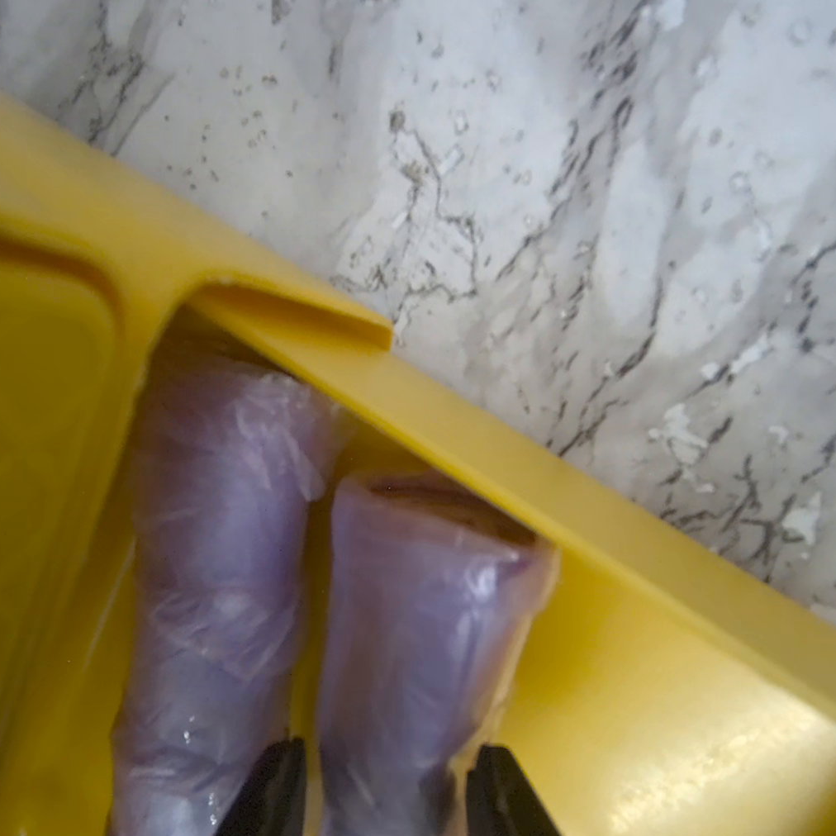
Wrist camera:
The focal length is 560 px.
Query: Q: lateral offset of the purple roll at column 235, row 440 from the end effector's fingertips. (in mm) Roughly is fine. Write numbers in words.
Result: twenty-four millimetres to the left
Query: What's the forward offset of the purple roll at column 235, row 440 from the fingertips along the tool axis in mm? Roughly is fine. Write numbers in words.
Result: twenty-one millimetres
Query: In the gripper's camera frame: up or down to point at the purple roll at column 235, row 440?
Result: up
